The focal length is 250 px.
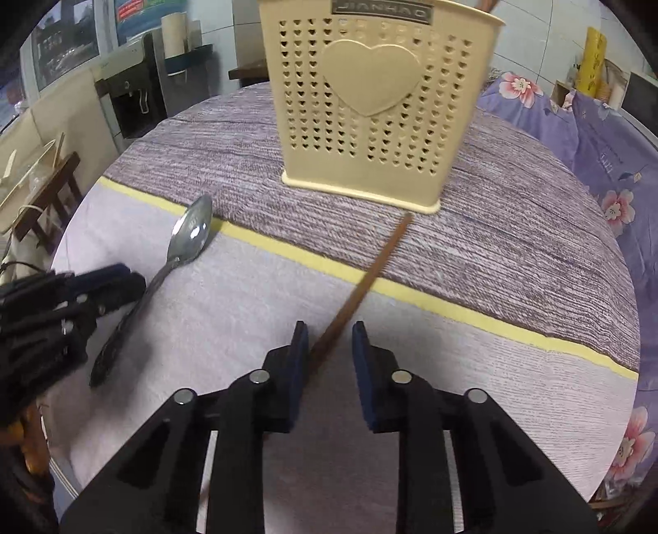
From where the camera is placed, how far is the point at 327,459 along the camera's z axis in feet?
0.299

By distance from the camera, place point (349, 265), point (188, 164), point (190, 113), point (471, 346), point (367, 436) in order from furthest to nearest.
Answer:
point (190, 113) > point (188, 164) > point (349, 265) > point (471, 346) > point (367, 436)

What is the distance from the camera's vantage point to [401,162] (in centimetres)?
15.7

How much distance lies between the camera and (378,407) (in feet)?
0.226

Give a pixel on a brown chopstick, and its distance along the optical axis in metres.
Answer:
(361, 284), 0.147 metres

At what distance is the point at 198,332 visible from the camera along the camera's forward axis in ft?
0.416

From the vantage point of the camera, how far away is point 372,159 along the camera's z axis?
16.3 centimetres

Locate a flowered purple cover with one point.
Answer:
[596,135]

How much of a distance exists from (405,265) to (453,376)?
0.075 meters

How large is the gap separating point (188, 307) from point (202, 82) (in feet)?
3.386

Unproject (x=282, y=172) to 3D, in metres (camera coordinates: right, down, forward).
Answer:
(-0.042, -0.083, 0.212)

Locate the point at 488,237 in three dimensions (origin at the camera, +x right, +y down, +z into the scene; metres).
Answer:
(0.126, -0.022, 0.172)

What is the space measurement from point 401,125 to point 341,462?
0.621ft

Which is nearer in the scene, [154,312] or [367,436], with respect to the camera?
[367,436]

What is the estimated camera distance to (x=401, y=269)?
0.505 ft

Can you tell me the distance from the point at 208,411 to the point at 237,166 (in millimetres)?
219

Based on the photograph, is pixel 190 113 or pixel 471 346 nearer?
pixel 471 346

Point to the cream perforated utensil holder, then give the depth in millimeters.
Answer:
(369, 107), 130 millimeters

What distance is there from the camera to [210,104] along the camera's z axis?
0.358 m

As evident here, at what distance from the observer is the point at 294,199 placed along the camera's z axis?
0.191 m
